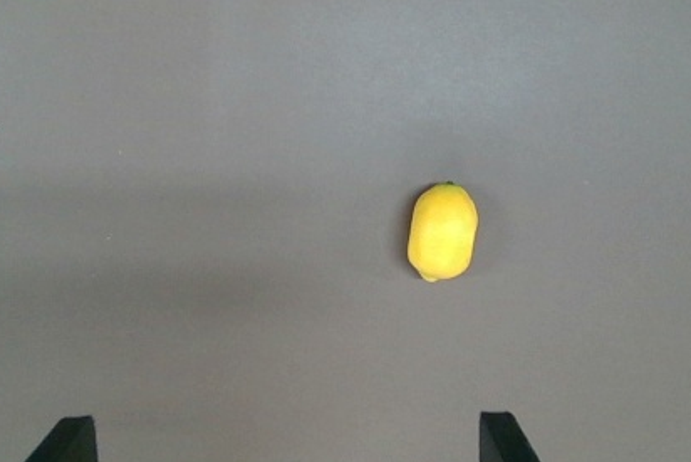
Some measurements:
<question>Is the yellow fruit less than 200 millimetres from where the fingers end? (Y/N)</question>
<answer>N</answer>
